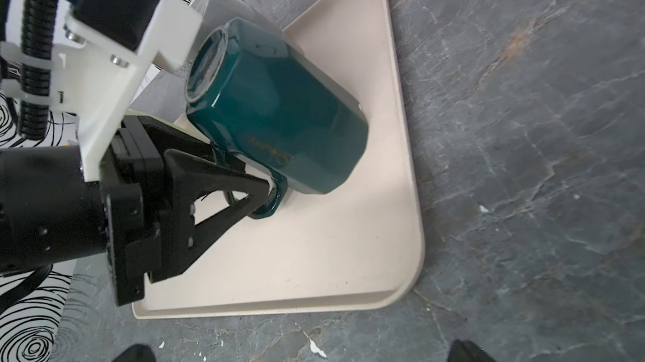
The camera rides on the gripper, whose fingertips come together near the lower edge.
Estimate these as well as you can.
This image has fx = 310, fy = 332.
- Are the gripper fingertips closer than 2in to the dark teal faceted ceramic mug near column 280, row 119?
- no
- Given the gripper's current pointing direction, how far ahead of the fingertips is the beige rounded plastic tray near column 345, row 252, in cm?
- Estimated 10.6cm.
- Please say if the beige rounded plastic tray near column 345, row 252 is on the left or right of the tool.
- Right, as far as I can tell.
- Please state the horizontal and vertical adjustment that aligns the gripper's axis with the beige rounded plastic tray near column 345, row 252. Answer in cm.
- The gripper should go 2.9cm to the right and 4.5cm down.
